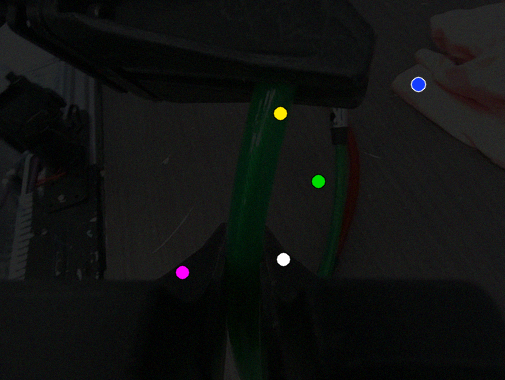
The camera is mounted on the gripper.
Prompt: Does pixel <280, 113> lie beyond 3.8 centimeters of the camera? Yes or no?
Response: yes

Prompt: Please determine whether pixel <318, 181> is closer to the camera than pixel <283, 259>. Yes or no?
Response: no

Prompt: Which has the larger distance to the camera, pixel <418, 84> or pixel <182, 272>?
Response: pixel <418, 84>

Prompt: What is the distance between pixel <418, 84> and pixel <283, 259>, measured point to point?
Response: around 43.7 centimeters

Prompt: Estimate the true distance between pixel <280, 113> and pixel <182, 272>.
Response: around 5.2 centimeters

